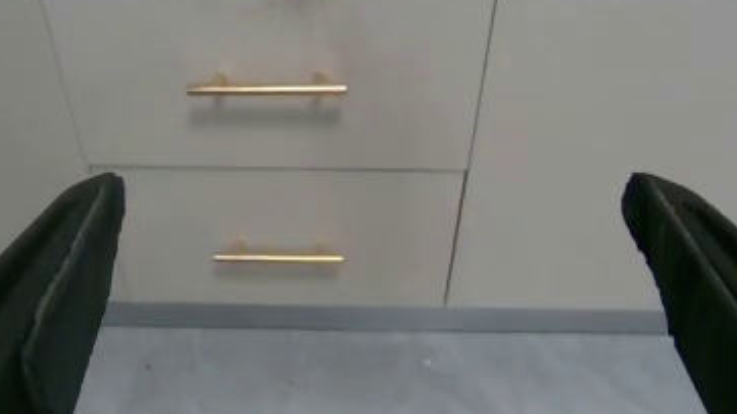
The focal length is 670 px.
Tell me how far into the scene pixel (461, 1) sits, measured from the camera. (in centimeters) 58.9 cm.
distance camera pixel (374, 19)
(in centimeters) 60.0 cm.
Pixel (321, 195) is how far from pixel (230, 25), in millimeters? I get 219 mm.
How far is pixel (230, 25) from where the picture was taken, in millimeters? It's about 602 mm away.
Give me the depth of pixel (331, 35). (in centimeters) Depth: 60.9 cm.
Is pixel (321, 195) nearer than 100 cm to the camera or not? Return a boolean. true
